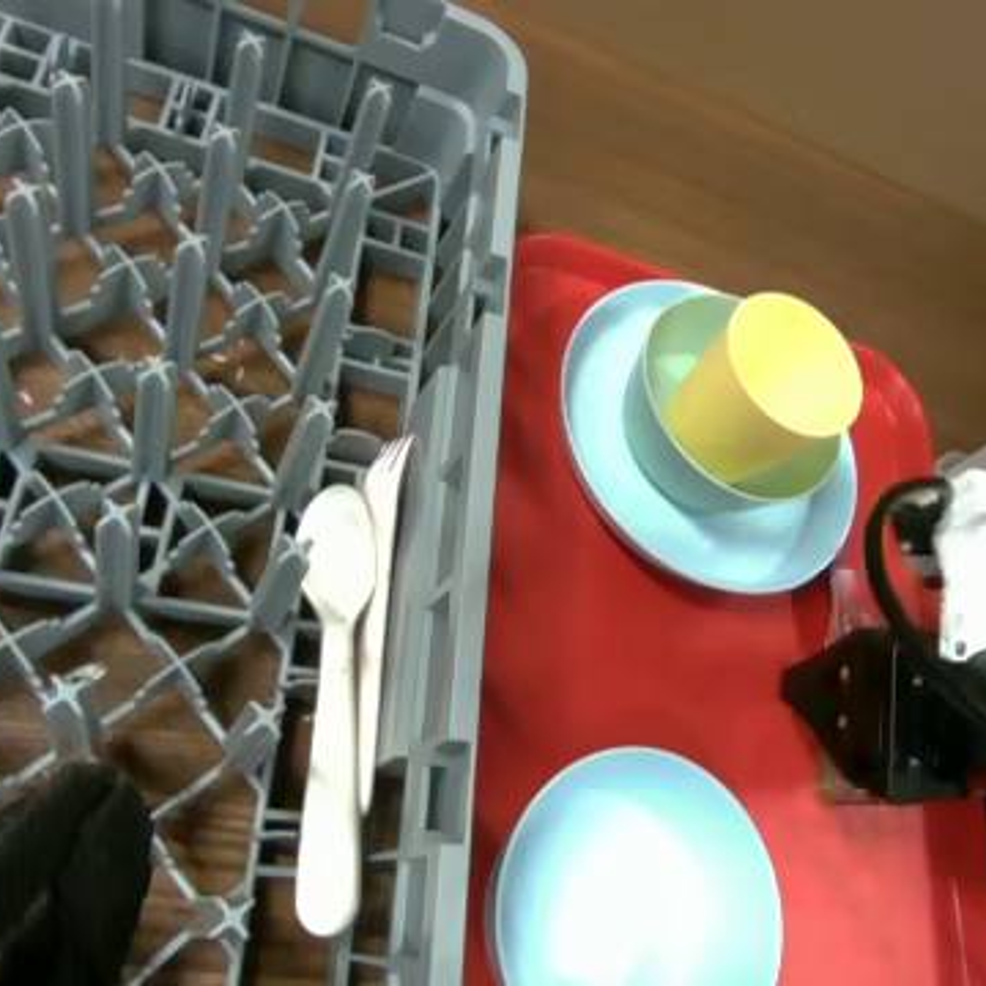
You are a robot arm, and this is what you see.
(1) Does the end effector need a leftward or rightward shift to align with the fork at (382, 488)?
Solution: Left.
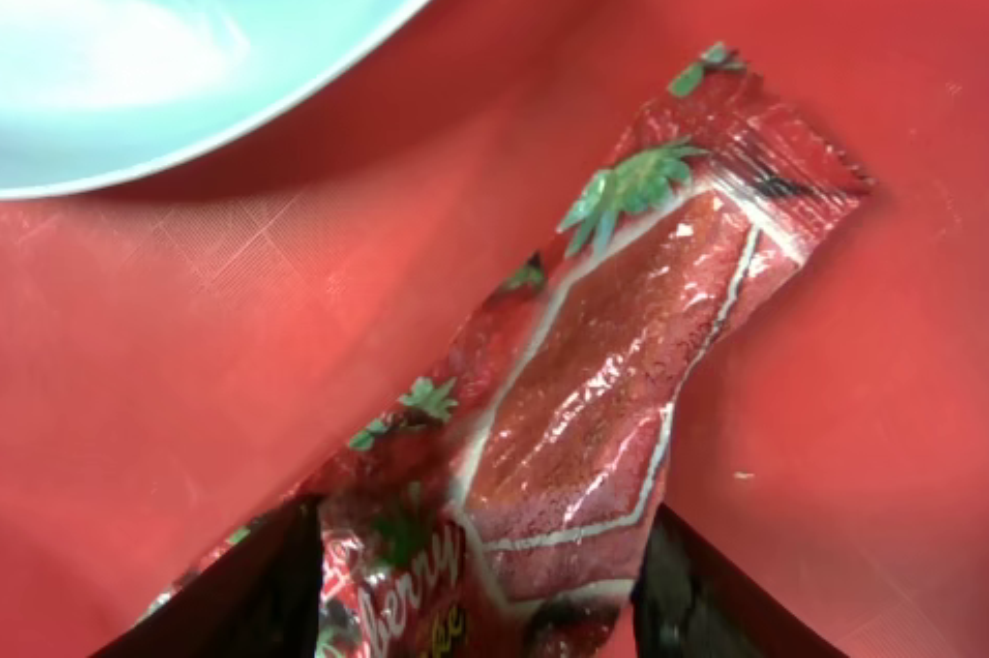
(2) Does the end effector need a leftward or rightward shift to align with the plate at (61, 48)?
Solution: Left.
